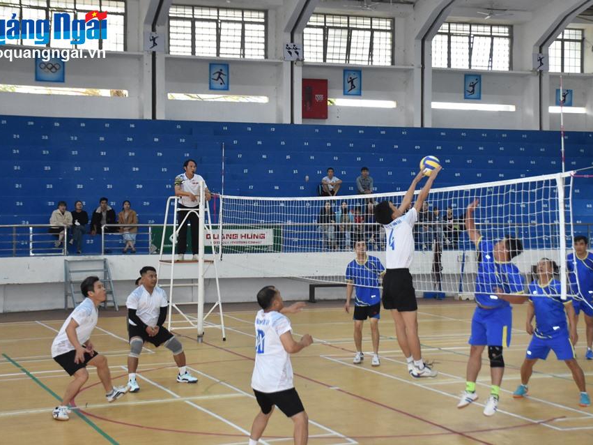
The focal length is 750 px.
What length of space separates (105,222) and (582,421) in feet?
50.4

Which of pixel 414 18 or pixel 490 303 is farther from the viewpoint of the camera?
pixel 414 18

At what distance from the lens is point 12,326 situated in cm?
1703

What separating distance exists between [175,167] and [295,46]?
6537 millimetres

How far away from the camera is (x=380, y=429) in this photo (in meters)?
7.82

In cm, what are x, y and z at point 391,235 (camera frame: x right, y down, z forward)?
(118, 16, 929)

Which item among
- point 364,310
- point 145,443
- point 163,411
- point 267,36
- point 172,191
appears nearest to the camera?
point 145,443

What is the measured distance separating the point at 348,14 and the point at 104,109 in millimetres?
9870

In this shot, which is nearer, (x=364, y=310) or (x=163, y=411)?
(x=163, y=411)

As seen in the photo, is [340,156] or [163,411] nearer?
[163,411]

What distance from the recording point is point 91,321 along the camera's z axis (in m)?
8.52

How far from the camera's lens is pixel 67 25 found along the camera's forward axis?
26.1 m

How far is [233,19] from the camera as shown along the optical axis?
27773 millimetres

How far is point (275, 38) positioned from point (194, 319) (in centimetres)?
1352

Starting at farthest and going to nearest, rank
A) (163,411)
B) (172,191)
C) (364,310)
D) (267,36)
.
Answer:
(267,36) > (172,191) > (364,310) > (163,411)

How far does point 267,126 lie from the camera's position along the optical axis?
87.1 feet

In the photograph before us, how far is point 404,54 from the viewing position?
29.1m

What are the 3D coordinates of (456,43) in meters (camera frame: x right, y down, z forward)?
(6.44, -7.22, 30.16)

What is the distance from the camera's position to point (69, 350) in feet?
27.6

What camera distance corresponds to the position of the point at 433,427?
7.87m

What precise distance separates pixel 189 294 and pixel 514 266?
13.9 m

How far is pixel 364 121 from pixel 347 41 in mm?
3123

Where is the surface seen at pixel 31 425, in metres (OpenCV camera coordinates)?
(-2.86, 2.18, 8.19)
